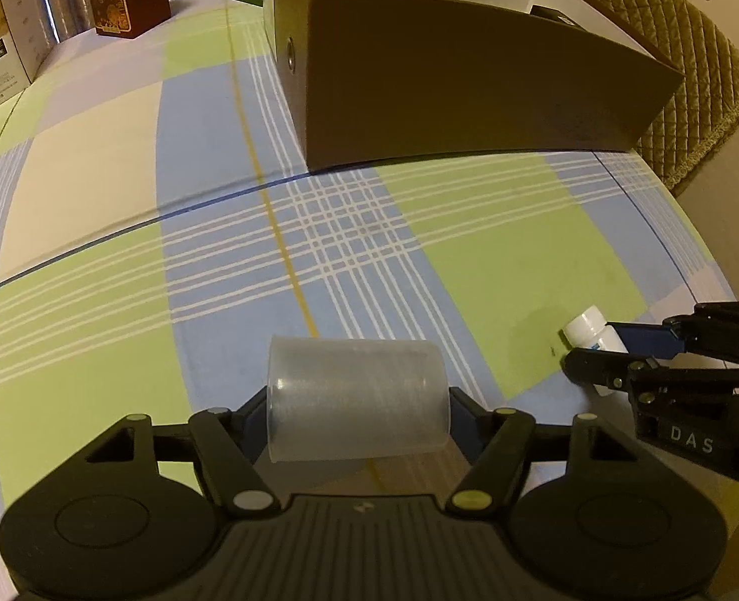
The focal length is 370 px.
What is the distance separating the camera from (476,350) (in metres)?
0.193

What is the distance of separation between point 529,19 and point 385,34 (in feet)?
0.287

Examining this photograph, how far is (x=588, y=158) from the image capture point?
28.9cm

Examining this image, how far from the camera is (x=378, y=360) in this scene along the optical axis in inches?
5.61

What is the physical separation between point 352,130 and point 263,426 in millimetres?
172

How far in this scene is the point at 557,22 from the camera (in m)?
0.157

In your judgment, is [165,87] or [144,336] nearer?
[144,336]

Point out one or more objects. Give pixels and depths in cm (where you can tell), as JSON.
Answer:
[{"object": "dark red carton", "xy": [127, 9]}, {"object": "frosted clear plastic cup", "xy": [355, 397]}, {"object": "bottle", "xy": [596, 335], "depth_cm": 17.5}]

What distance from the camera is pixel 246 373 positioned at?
17.4 cm

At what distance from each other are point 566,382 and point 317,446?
145 millimetres

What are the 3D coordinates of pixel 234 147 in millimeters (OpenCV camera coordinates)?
(-96, -109, 237)

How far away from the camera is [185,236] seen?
20.3 centimetres

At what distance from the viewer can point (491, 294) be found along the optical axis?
8.24 inches

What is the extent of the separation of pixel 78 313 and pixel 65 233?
0.069 metres

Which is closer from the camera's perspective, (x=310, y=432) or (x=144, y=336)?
(x=310, y=432)

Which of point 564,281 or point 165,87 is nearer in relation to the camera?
point 564,281

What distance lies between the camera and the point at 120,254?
0.629 ft

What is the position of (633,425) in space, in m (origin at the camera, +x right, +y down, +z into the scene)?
(0.164, 0.077, 0.180)
